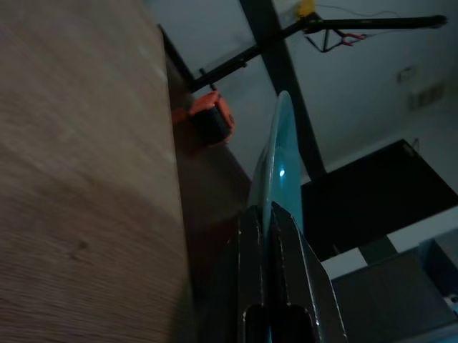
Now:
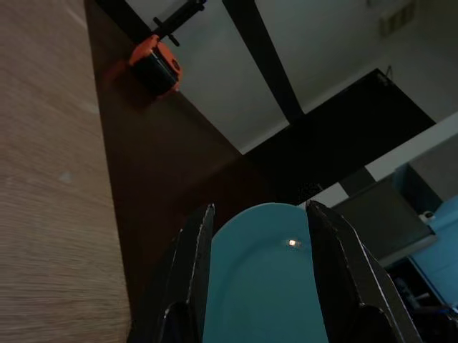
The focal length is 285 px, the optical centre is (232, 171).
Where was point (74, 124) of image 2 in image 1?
[161, 174]
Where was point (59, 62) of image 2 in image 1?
[150, 113]
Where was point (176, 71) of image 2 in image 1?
[230, 125]
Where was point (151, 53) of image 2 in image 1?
[213, 107]
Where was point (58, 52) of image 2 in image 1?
[149, 103]
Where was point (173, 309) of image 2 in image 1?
on the gripper
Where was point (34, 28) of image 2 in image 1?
[135, 82]
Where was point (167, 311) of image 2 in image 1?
on the gripper
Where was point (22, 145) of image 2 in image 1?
[131, 194]
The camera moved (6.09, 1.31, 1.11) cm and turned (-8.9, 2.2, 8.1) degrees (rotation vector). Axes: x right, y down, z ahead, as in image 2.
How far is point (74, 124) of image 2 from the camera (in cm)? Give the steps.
Same point in image 1: (161, 174)
Lens distortion: small
Corrected for the turn = (161, 174) rotated by (8.9, -2.2, -8.1) degrees = (147, 140)
Shift in x = 147 − 74 = 73 px
Pixels from centre = 147 − 232 = -85 px
Depth = (focal length × move right − pixels from centre × move ahead) ÷ shift = (285 × 6.09 − (-85) × 1.11) ÷ 73 = (1735.65 − (-94.35)) ÷ 73 = 1830 ÷ 73 = 25.1 cm
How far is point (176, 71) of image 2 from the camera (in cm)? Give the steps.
Same point in image 1: (230, 125)
Lens distortion: small
Corrected for the turn = (230, 125) rotated by (8.9, -2.2, -8.1) degrees = (209, 80)
Shift in x = 209 − 176 = 33 px
Pixels from centre = 209 − 232 = -23 px
Depth = (focal length × move right − pixels from centre × move ahead) ÷ shift = (285 × 6.09 − (-23) × 1.11) ÷ 33 = (1735.65 − (-25.53)) ÷ 33 = 1761.18 ÷ 33 = 53.4 cm
